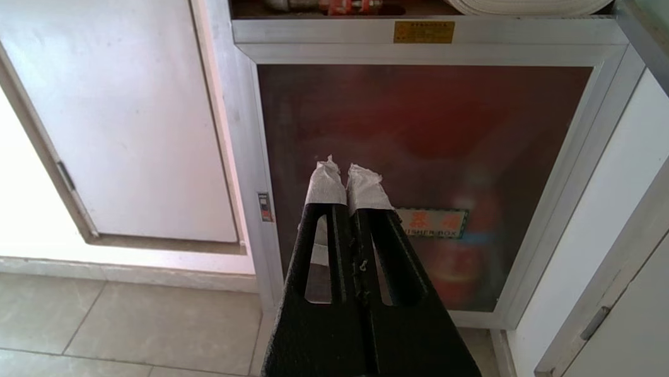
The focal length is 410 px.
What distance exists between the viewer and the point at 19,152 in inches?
43.90

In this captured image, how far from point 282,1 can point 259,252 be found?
57.5 centimetres

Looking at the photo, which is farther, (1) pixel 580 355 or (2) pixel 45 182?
(2) pixel 45 182

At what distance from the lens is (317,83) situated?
72.3 centimetres

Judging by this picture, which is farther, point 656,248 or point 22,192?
point 22,192

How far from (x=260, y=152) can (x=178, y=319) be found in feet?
2.61

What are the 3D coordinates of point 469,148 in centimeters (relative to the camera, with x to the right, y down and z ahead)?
(25.2, -7.5, 78.1)

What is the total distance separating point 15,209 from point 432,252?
1300 mm

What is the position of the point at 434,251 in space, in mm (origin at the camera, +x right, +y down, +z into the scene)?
(232, 145, 958)

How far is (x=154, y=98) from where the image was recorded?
101.0 centimetres

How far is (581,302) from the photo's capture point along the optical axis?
2.610 feet

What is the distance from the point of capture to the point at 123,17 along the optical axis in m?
0.89

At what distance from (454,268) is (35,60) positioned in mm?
1142

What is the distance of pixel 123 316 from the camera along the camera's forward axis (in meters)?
1.32

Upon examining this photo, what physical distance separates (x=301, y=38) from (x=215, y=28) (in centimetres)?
14.5

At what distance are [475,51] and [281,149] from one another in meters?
0.39

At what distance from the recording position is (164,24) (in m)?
0.90

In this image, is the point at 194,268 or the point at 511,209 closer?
the point at 511,209

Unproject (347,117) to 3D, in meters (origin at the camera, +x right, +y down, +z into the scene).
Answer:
(0.023, -0.132, 0.761)

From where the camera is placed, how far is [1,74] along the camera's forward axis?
3.220 ft

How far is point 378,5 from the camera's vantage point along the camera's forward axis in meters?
0.67
